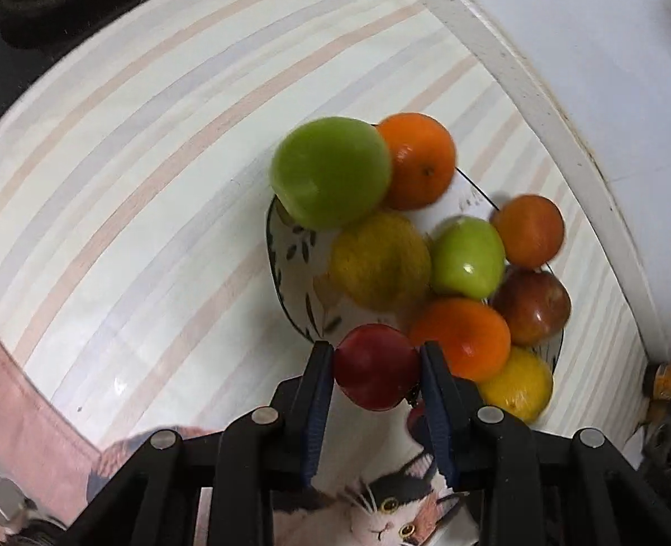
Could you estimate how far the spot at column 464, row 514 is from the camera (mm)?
248
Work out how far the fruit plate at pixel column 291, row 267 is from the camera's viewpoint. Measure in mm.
194
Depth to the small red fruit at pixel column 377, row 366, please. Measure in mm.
108
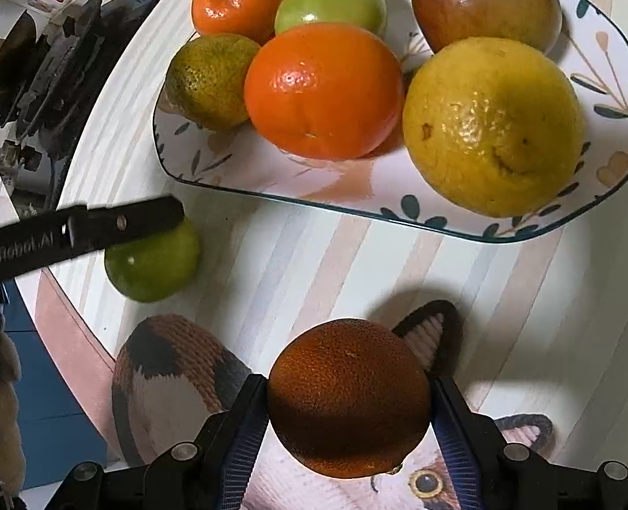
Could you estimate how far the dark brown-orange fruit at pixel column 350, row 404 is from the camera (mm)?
89
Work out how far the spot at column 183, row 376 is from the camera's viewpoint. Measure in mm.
206
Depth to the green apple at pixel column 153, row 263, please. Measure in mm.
174
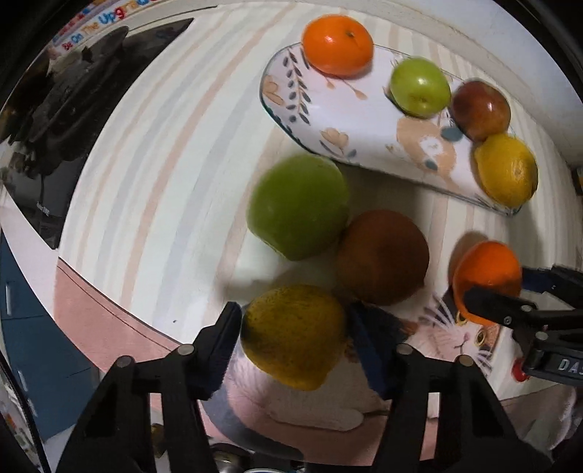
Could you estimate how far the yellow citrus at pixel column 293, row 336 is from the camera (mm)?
93
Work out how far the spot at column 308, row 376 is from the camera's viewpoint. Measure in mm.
93
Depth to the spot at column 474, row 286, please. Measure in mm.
110
